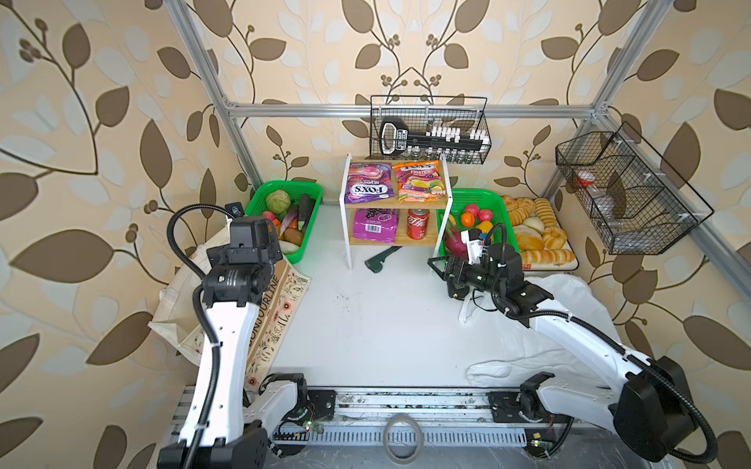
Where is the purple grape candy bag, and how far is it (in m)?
(376, 224), 0.855 m
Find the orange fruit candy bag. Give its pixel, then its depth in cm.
(416, 184), 77.0 cm
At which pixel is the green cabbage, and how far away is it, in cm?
(278, 201), 112.2 cm
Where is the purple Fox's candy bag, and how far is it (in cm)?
(363, 184), 77.8 cm
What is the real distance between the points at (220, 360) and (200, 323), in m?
0.060
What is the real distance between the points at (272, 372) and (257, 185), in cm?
70.4
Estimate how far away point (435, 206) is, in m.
0.763
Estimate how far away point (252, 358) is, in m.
0.758
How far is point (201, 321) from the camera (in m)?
0.407
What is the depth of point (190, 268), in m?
0.493
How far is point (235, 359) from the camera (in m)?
0.405
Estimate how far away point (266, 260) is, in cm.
51.9
